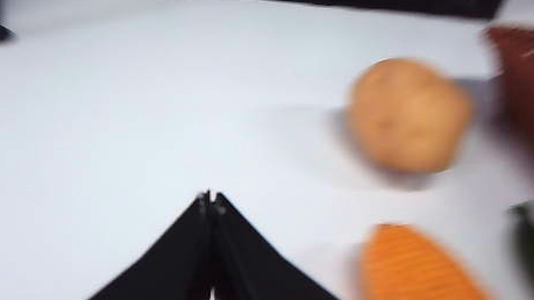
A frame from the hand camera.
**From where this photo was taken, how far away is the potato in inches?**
12.1

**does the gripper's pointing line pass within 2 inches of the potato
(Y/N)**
N

